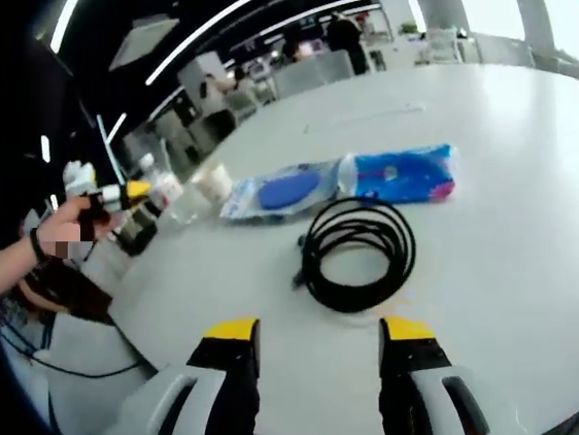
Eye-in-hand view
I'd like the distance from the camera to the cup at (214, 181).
Roughly 358 millimeters
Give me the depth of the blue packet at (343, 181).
Roughly 262 millimeters
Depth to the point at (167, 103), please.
Roughly 3508 millimeters
